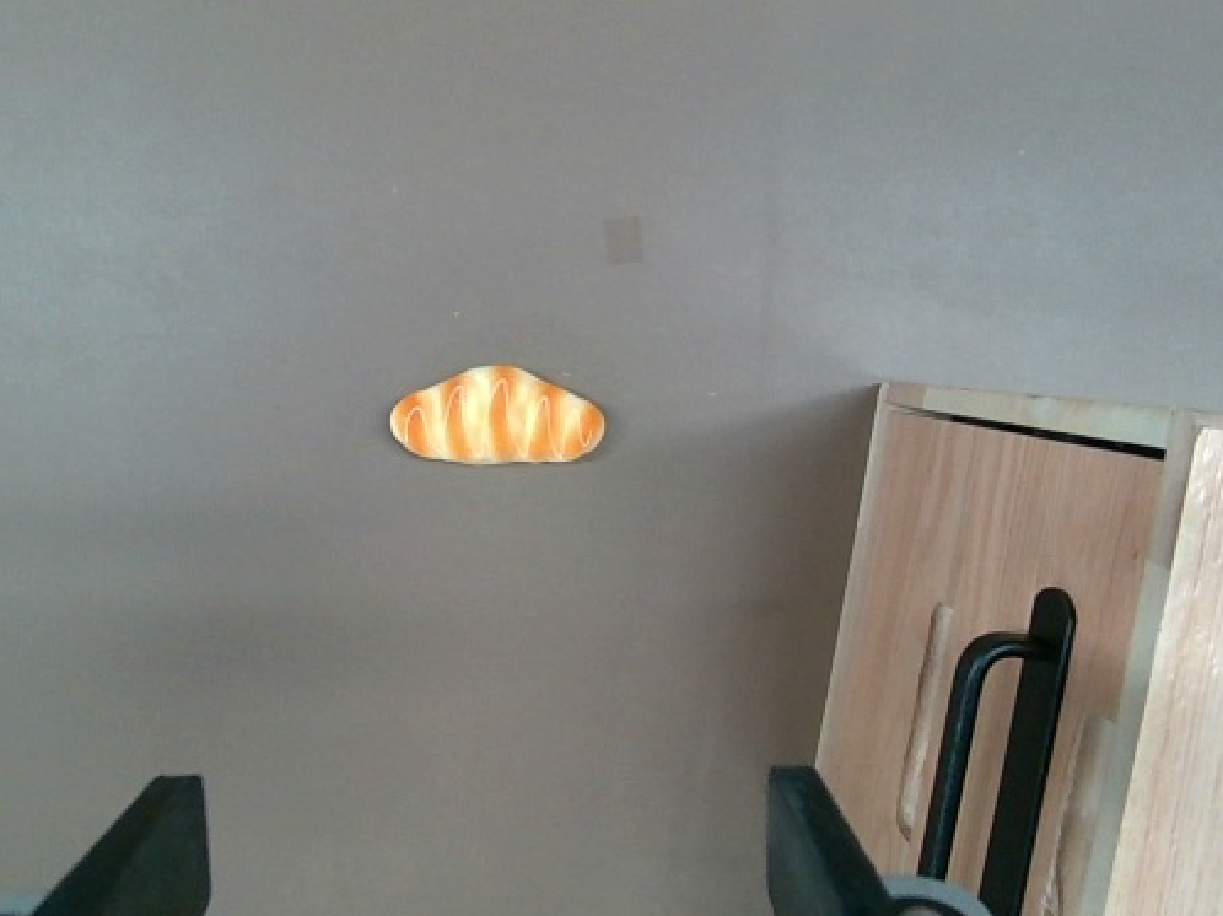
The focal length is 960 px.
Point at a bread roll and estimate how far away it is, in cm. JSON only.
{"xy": [497, 418], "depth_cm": 59.4}
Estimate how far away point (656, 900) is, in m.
0.65
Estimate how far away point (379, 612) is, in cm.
64.0
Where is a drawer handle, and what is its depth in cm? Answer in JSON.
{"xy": [1003, 755], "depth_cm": 40.3}
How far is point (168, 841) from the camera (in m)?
0.13
